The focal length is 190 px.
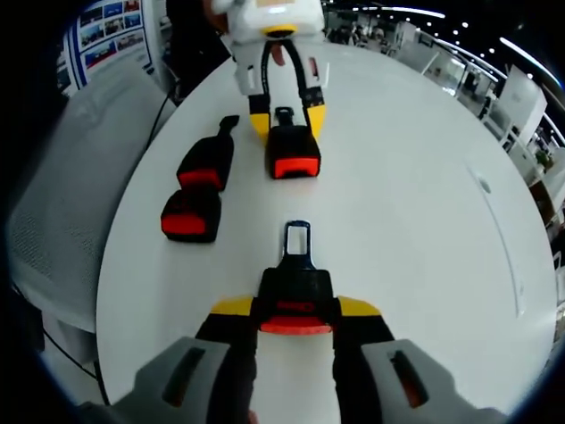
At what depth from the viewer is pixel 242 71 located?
149 millimetres

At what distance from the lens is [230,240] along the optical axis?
0.508 ft

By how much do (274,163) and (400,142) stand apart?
203 mm

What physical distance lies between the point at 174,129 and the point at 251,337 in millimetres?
324

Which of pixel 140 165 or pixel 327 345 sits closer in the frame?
pixel 327 345

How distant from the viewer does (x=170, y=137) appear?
250 mm

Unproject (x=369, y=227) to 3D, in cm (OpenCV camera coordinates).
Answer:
(7.8, 1.4, 15.8)

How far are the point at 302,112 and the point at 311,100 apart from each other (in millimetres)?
108

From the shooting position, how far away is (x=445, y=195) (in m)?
0.177

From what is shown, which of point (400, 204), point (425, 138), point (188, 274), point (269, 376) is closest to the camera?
point (269, 376)

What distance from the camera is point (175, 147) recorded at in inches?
9.17

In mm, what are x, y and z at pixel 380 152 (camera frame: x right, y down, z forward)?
(128, -79, 216)

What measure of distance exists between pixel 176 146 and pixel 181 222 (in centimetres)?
16.0

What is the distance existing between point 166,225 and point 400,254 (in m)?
0.204

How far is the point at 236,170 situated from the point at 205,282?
0.120 meters

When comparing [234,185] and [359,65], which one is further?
[359,65]

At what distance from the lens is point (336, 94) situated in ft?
1.049

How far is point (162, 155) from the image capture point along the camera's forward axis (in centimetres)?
22.6

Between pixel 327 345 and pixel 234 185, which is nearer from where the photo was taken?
pixel 327 345

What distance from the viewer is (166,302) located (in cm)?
12.4

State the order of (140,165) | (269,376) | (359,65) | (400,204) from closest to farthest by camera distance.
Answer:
(269,376), (400,204), (140,165), (359,65)

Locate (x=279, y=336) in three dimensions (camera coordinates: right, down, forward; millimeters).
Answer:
(-3, 88, 112)

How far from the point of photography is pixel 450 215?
161mm
